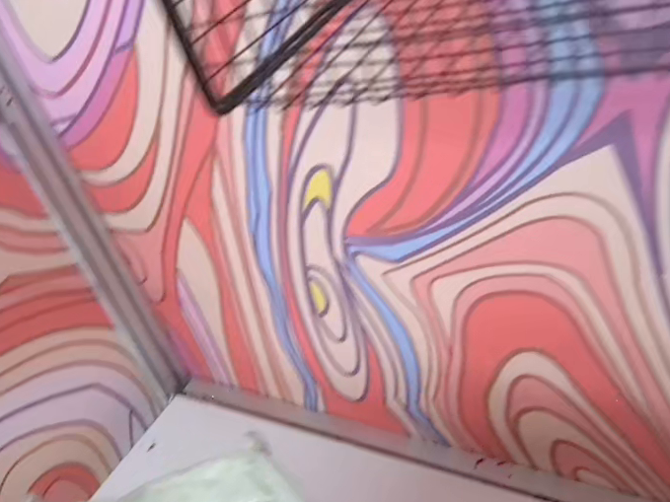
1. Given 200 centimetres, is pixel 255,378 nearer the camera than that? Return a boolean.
true
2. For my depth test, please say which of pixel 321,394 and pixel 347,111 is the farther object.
pixel 321,394
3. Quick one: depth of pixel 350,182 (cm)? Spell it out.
fifty centimetres
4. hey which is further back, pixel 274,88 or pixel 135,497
pixel 274,88
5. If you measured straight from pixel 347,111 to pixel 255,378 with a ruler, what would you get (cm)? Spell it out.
thirty-five centimetres
